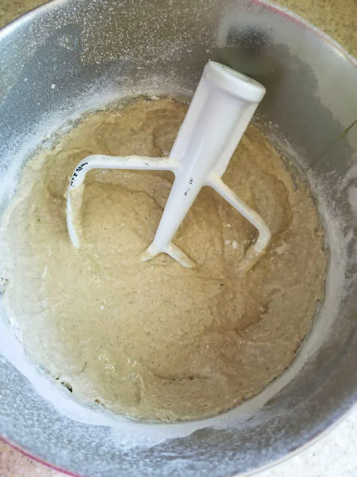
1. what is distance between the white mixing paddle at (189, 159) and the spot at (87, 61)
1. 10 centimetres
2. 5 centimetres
1
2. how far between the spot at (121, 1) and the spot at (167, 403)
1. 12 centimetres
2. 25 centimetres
2
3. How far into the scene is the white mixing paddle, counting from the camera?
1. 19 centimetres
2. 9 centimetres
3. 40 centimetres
3
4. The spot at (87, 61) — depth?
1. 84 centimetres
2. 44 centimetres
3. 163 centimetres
2
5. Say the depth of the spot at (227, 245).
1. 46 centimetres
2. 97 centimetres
1
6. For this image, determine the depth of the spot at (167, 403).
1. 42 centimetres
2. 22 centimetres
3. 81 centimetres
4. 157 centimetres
1
